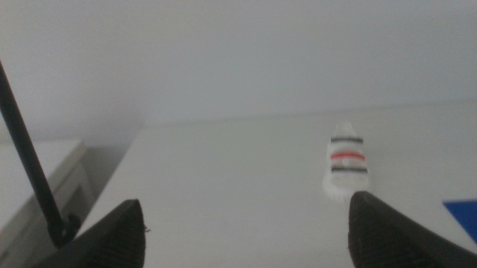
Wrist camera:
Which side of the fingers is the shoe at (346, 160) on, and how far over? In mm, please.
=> 127 mm to the right.
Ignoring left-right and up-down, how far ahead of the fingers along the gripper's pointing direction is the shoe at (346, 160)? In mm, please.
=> 265 mm.
